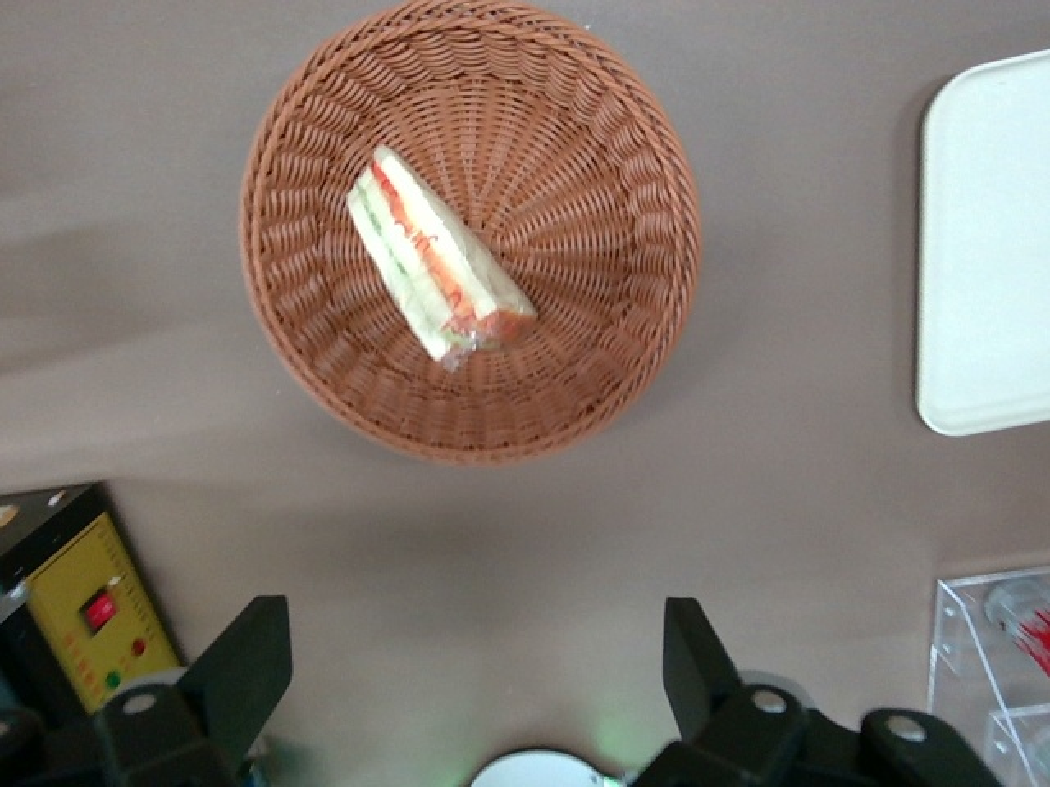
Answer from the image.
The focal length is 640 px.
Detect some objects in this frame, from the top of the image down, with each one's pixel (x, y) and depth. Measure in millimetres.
1. brown wicker basket: [543, 140]; 414 mm
2. wrapped sandwich: [453, 295]; 349 mm
3. white plastic tray: [983, 348]; 480 mm
4. yellow and black box: [79, 620]; 480 mm
5. clear acrylic box: [990, 653]; 586 mm

